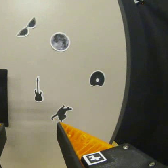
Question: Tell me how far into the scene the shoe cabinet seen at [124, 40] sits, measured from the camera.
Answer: 14.3 inches.

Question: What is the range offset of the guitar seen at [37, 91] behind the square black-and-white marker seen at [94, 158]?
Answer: 7.9 inches.

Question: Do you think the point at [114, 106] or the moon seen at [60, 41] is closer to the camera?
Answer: The moon seen at [60, 41].

